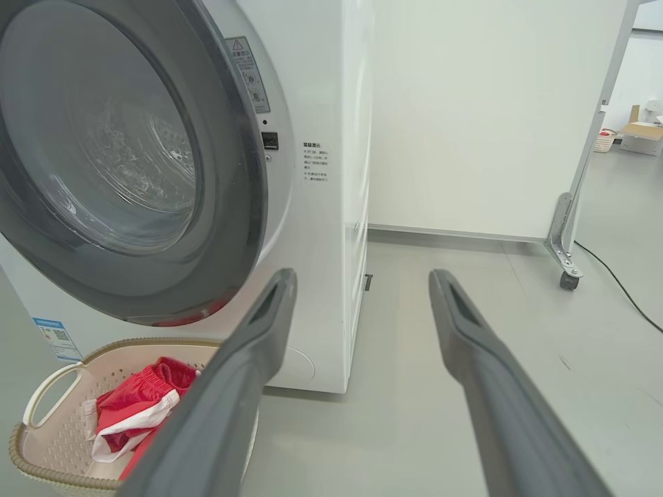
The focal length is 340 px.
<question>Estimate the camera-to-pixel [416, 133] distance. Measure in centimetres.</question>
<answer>83.8</answer>
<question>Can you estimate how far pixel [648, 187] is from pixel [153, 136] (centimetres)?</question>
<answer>204.5</answer>
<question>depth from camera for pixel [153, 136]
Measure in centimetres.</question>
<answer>42.1</answer>
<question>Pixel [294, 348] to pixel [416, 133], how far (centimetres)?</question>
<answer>61.0</answer>
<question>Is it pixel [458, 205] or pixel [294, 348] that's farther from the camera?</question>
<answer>pixel [458, 205]</answer>
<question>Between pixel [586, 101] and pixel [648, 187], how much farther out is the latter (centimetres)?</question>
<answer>78.2</answer>
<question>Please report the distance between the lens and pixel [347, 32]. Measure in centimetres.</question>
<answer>30.1</answer>
